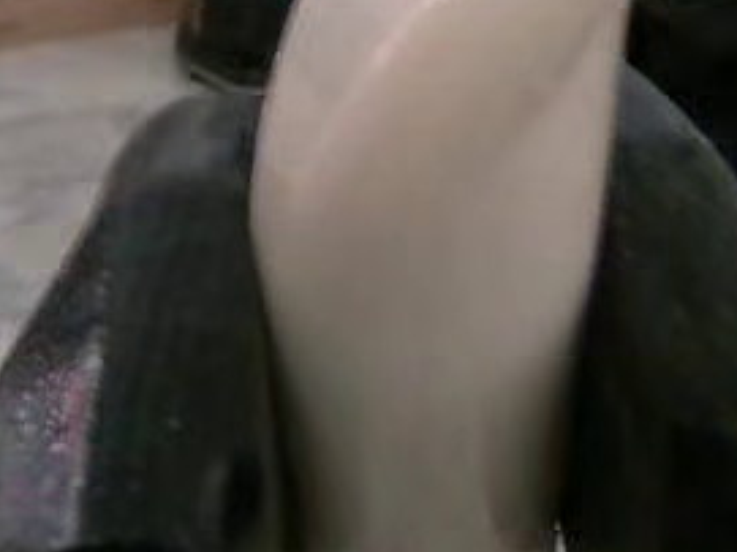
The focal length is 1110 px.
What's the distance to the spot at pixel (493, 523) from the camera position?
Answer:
about 77 mm
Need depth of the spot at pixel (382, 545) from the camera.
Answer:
about 77 mm
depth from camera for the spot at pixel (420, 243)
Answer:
about 62 mm
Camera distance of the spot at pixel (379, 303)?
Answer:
about 64 mm
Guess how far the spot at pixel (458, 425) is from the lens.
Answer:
about 70 mm
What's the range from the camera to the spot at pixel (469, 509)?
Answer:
about 76 mm
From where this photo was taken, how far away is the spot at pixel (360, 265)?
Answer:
about 63 mm
